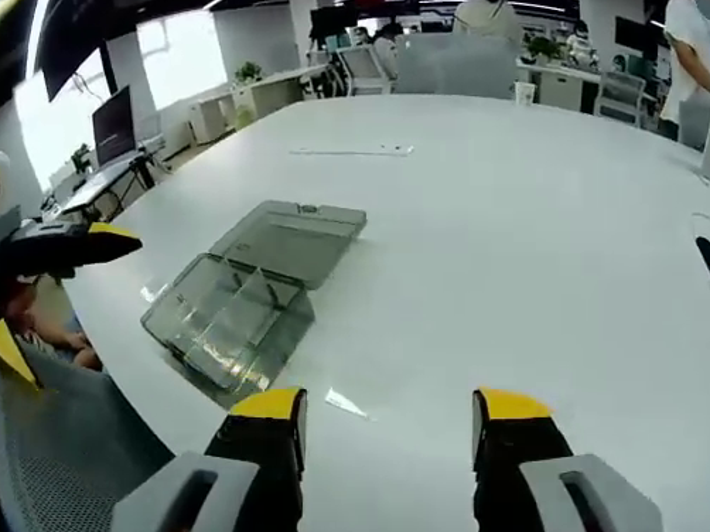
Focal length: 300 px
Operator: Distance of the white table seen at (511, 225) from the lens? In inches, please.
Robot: About 13.1in.
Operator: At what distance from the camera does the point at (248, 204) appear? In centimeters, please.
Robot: About 50.1cm.
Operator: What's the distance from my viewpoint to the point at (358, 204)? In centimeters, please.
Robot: About 42.9cm.
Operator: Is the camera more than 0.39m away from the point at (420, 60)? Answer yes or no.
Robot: Yes.
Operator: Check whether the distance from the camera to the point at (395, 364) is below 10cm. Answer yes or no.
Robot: No.
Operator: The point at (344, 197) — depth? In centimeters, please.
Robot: About 45.2cm.
